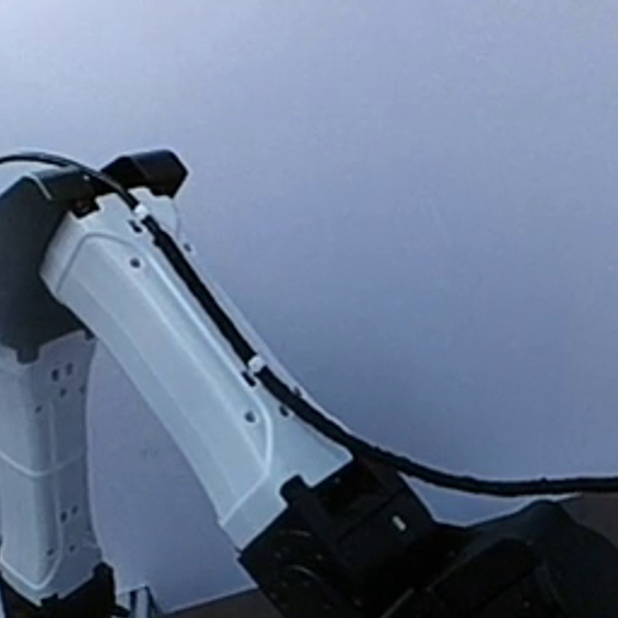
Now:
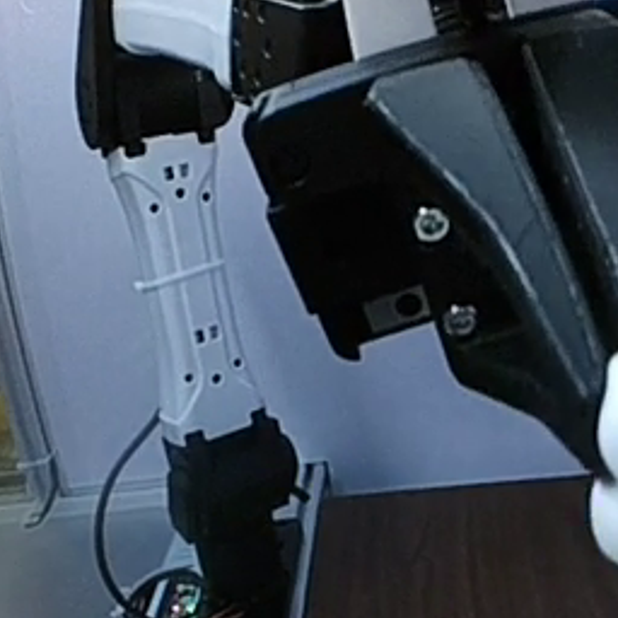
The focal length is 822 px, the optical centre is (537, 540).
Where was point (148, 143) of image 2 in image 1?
moved
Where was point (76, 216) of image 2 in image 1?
out of view
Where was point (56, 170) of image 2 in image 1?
out of view
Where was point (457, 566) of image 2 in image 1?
out of view
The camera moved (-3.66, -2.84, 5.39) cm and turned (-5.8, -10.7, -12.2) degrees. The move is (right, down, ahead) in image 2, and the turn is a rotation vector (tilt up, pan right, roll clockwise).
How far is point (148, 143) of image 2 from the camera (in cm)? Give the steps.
Match in image 1: it moved, so can't triangulate
Estimated depth: about 40.9 cm
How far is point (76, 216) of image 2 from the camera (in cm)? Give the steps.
Match in image 1: out of view, so can't triangulate
Estimated depth: about 61.6 cm
